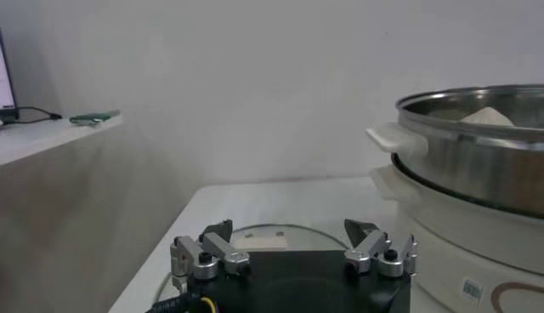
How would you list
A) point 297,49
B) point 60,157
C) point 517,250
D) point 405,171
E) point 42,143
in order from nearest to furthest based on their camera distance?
point 517,250
point 405,171
point 42,143
point 297,49
point 60,157

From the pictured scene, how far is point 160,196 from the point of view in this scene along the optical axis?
0.750 m

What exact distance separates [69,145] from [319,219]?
667 mm

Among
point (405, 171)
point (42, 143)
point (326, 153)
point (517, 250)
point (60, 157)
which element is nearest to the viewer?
point (517, 250)

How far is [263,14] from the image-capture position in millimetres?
594

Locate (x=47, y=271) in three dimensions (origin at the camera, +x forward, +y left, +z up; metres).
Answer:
(0.861, 0.709, -0.350)

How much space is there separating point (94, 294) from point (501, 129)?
43.29 inches

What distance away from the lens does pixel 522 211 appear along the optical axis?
0.733 feet

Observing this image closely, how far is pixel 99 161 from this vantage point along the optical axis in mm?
731

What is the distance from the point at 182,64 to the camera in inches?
25.17

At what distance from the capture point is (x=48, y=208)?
786mm

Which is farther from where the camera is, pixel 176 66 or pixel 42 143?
pixel 176 66

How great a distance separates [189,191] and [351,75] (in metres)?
0.497

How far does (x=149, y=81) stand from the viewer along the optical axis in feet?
2.156

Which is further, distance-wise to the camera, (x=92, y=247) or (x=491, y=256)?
(x=92, y=247)

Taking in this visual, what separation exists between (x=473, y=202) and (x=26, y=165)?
986 mm

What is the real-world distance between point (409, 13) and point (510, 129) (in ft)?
1.512

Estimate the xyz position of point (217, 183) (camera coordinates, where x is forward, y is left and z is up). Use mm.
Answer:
(727, 150, -63)

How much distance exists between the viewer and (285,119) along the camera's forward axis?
2.176 ft

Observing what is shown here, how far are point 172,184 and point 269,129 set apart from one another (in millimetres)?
302

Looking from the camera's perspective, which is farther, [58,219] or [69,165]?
[58,219]

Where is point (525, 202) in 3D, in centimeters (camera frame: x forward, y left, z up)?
(22.1, -20.1, -3.5)

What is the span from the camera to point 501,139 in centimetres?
22.2
